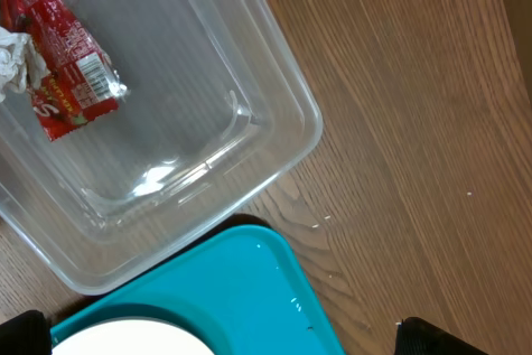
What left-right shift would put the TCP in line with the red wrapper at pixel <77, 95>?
left: 10.5 cm
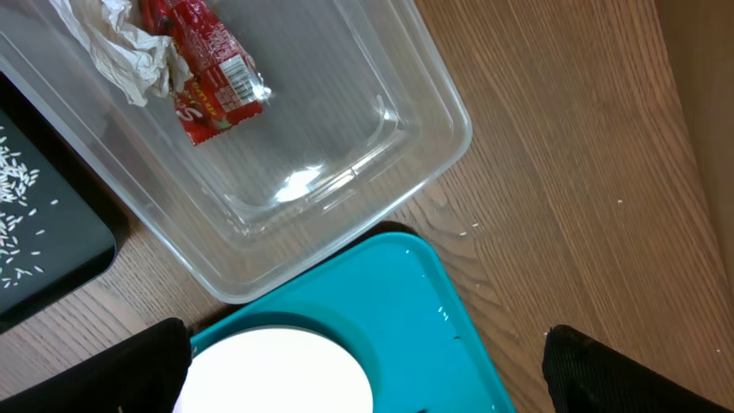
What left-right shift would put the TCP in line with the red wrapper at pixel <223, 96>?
left: 10.4 cm
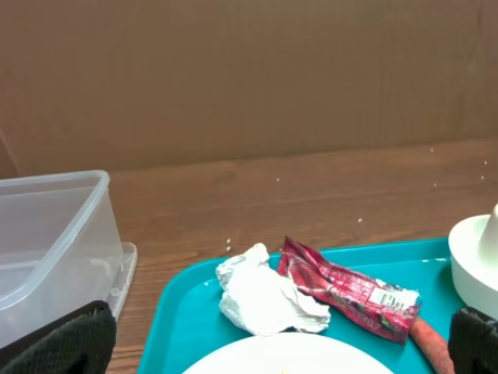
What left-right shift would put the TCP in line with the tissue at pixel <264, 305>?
left: 1.5 cm
